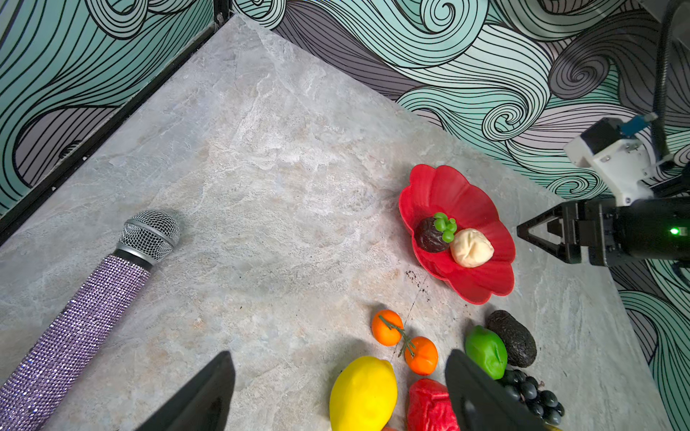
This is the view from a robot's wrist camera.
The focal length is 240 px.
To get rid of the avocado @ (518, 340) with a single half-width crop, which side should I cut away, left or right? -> Right.
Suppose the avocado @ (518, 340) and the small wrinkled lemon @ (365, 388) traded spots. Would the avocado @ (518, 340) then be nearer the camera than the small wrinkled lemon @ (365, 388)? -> Yes.
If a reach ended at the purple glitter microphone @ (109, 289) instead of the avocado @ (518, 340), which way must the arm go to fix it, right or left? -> Right.
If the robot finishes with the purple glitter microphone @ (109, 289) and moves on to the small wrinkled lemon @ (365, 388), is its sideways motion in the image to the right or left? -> Right.
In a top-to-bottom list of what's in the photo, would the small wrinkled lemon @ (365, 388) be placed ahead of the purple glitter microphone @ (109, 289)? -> No.
